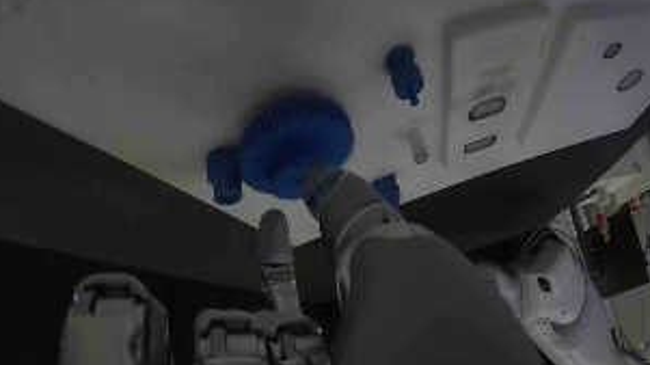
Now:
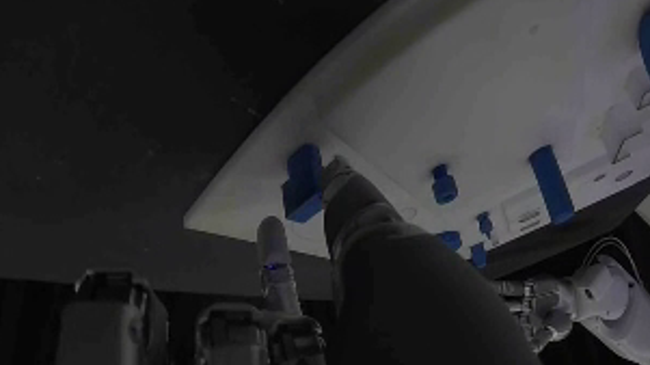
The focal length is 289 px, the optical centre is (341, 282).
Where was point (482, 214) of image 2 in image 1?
[399, 50]
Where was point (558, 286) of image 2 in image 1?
[497, 271]
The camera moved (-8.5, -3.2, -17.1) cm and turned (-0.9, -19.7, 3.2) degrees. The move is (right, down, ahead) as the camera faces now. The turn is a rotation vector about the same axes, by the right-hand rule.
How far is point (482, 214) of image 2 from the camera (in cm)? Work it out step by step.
Same point in image 1: (399, 50)
Lens distortion: too large to triangulate
Estimated depth ≈ 26.6 cm
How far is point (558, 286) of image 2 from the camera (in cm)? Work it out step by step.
Same point in image 1: (497, 271)
Lens distortion: too large to triangulate
Estimated depth ≈ 40.1 cm
